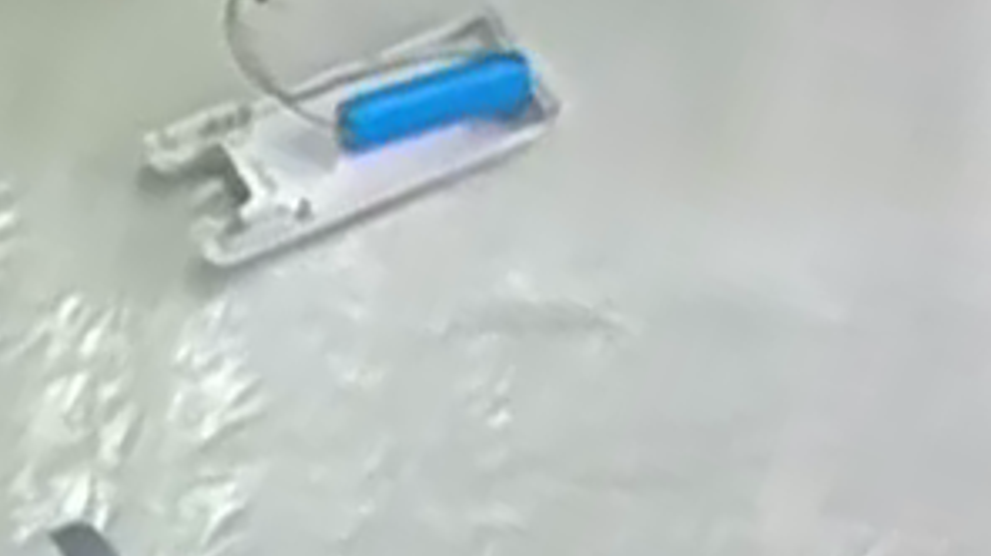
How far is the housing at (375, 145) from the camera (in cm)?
61.2
